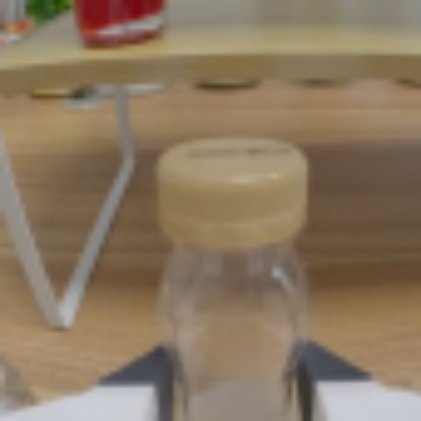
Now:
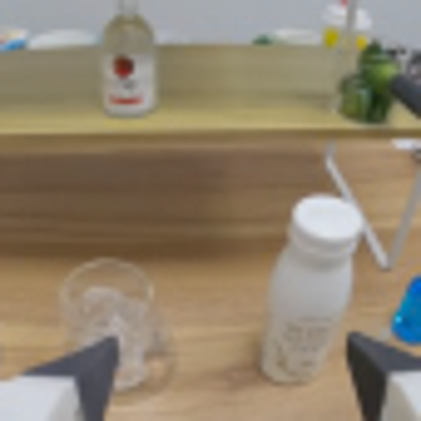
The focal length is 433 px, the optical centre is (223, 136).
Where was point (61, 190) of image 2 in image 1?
hidden
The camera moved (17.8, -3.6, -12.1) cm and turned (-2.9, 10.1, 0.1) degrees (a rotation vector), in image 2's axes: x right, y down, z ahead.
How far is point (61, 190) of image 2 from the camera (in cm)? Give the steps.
Match in image 1: hidden, so can't triangulate
Depth by eye ≈ 48.4 cm
